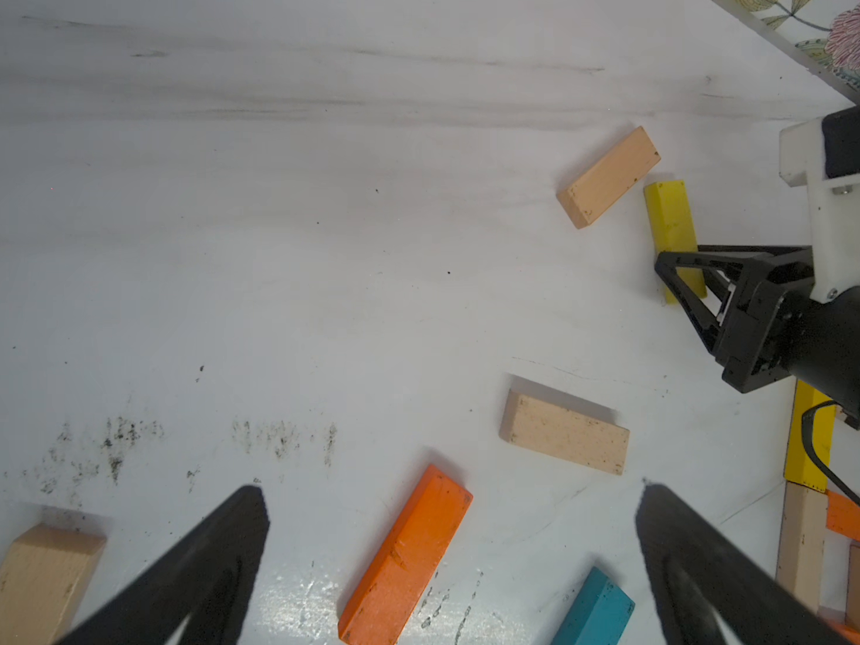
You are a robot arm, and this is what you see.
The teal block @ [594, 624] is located 22.5 centimetres from the end effector's fingertips.
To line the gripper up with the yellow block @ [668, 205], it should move 16.4 centimetres to the right and 0.3 centimetres up.
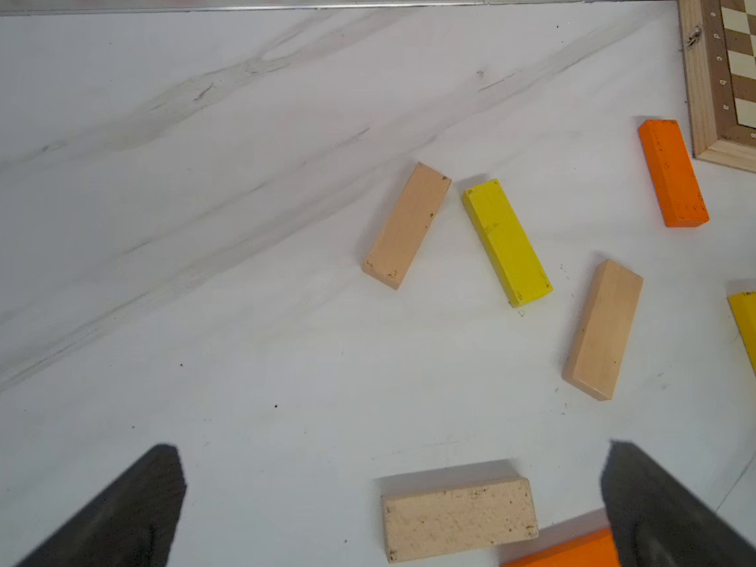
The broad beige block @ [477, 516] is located 19.9 centimetres from the end effector's fingertips.
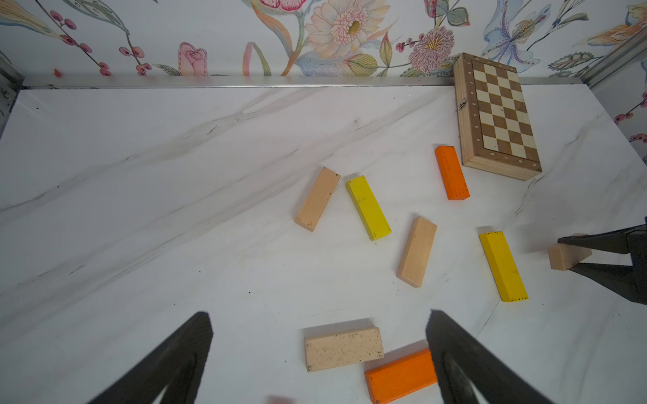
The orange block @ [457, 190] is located 34.3 centimetres from the end effector's fingertips.
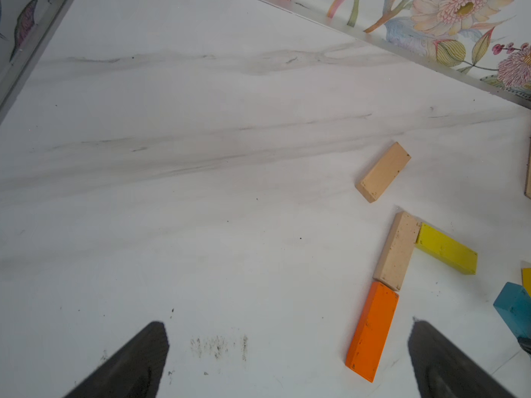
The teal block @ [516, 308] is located 25.1 centimetres from the end effector's fingertips.
